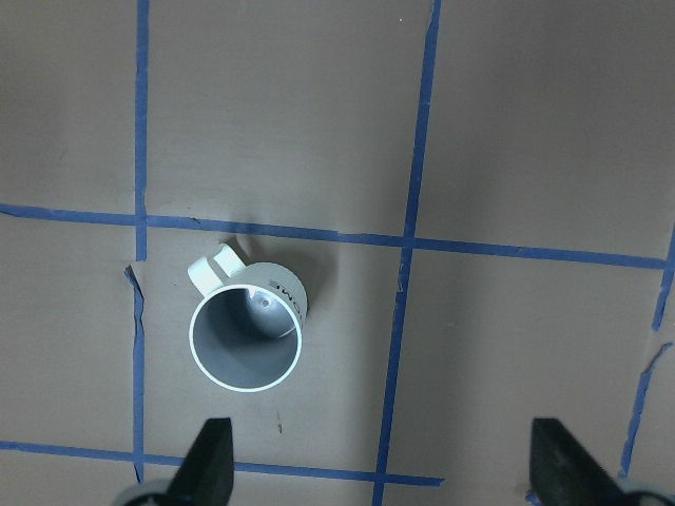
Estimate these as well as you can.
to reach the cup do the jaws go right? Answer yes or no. No.
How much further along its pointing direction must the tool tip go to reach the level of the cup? About 11.5 inches along the axis.
